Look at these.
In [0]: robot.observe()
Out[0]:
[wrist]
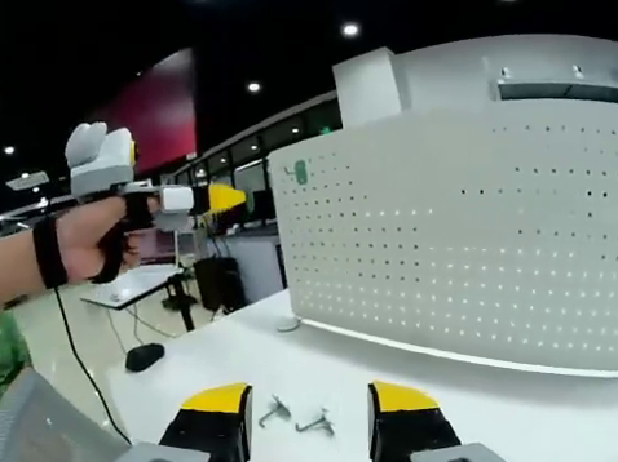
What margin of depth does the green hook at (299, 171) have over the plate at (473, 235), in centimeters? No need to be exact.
19
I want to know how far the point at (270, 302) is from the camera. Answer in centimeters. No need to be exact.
73
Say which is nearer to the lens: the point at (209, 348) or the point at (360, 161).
point at (360, 161)
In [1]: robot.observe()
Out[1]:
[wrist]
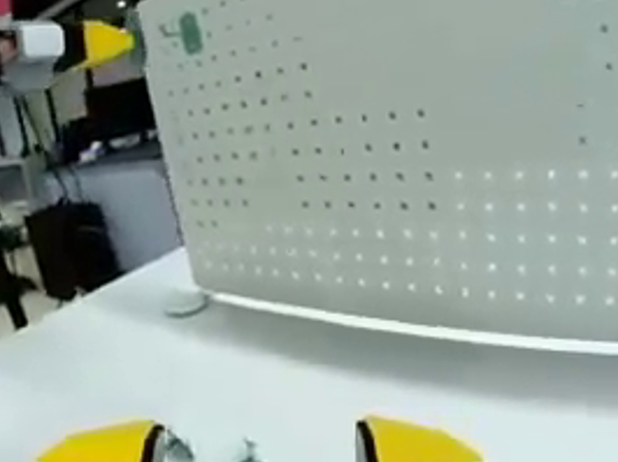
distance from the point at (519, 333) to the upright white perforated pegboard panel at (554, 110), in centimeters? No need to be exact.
19
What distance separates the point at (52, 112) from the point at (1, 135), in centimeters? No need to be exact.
79
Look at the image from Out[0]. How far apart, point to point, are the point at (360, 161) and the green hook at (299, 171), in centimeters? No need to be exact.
14
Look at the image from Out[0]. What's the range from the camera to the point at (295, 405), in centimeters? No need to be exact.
32
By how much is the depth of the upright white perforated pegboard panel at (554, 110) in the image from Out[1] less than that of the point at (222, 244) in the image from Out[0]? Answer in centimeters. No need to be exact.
253
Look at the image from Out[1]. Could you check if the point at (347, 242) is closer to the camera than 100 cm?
yep
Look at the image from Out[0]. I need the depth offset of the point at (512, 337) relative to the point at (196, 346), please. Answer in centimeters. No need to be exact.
-23
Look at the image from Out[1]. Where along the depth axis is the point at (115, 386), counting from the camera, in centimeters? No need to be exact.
44
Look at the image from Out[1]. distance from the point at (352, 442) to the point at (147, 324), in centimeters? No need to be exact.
33
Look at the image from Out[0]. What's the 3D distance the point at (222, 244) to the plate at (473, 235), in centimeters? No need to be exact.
279
